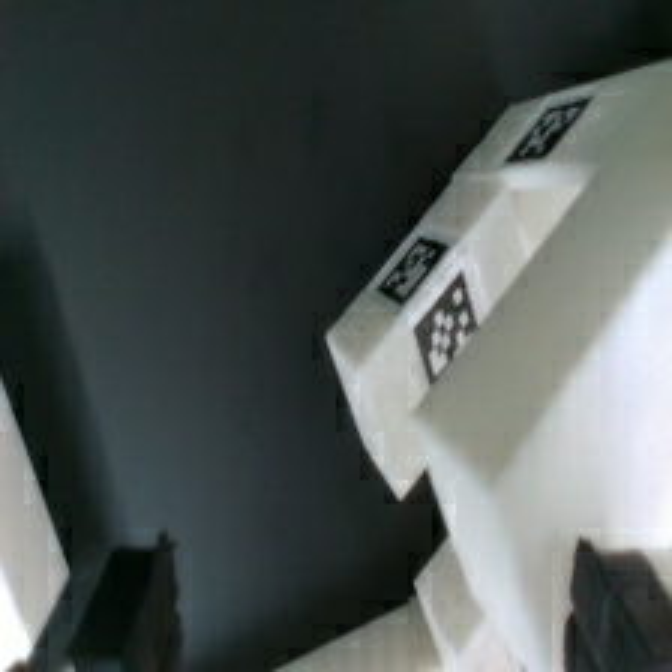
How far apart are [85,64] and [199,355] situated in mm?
77

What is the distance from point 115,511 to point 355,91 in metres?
0.153

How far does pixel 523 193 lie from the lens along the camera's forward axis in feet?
0.540

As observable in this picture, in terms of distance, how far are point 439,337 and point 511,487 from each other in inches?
3.15

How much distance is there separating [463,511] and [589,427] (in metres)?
0.028

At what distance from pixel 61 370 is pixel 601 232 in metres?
0.209

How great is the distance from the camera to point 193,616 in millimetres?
231

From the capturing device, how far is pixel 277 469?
0.706 ft

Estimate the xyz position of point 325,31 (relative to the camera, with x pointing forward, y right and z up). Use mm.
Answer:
(181, -6, 64)

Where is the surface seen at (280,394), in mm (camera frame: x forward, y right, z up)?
(208, -27, -16)

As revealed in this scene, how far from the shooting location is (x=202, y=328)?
0.203m

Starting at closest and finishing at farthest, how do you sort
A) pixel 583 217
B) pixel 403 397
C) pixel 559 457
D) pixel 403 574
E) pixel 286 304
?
pixel 559 457, pixel 583 217, pixel 403 397, pixel 286 304, pixel 403 574

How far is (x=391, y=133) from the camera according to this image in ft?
0.615

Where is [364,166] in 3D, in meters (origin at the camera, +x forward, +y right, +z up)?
(0.190, 0.009, 0.037)

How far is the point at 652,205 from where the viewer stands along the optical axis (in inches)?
4.10

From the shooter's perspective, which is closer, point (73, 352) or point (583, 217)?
point (583, 217)

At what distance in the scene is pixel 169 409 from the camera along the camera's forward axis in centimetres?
21.1

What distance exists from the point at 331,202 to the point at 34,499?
15.1 cm

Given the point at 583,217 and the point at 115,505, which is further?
the point at 115,505

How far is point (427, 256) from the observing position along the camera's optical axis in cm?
17.8

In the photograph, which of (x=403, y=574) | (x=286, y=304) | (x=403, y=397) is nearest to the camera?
(x=403, y=397)

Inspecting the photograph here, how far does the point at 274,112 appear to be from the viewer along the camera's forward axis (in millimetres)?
187

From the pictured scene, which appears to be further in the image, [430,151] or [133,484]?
[133,484]
